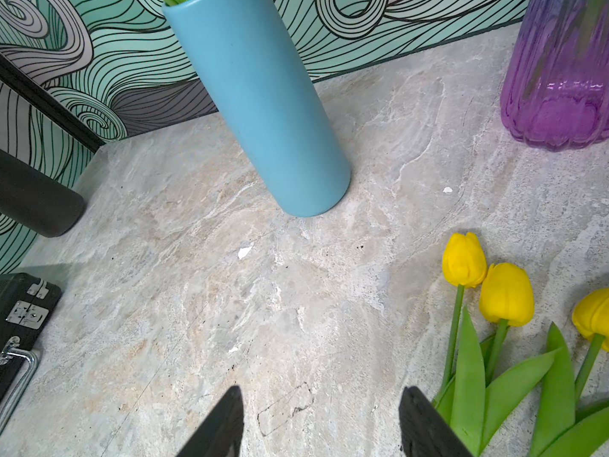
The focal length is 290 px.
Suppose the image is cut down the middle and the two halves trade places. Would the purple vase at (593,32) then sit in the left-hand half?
yes

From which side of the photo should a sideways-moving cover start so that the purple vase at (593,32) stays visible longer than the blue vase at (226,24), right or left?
left

